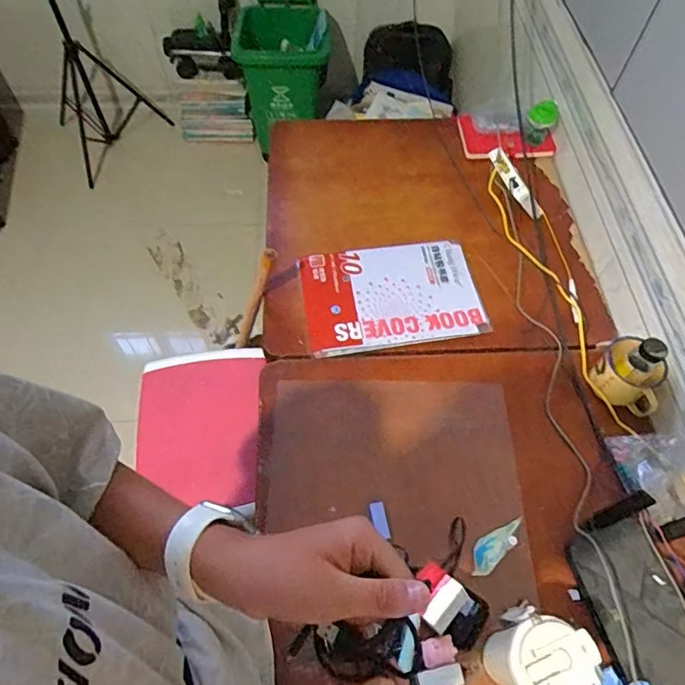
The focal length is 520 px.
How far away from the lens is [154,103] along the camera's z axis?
7.172 ft

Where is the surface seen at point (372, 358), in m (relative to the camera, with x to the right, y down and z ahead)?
(0.056, 0.029, 0.957)

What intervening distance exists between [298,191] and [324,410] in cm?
52.4

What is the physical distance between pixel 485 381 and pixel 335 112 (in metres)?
1.129

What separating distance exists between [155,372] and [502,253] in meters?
0.734

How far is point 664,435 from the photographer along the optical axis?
2.723ft

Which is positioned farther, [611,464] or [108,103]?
[108,103]

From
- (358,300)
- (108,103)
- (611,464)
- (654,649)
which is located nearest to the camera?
(654,649)

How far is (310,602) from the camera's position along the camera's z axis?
290 millimetres

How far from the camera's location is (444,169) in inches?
48.23

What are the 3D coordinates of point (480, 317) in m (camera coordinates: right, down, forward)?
(0.265, -0.047, 1.000)

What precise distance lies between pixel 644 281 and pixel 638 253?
5.5cm

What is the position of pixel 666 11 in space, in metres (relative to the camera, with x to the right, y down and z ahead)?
(0.559, -0.571, 0.899)

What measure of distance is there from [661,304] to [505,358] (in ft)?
0.896

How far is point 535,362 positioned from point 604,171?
0.461 metres

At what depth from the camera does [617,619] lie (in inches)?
28.01

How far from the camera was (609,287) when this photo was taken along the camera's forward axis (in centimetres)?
103.2

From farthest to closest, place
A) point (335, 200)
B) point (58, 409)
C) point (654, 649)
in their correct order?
point (335, 200) → point (654, 649) → point (58, 409)

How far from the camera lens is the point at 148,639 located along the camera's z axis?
0.330m

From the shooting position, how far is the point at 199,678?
1.328ft

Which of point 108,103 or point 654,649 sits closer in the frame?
point 654,649

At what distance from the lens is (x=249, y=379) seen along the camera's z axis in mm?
1044

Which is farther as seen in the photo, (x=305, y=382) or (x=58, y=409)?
(x=305, y=382)
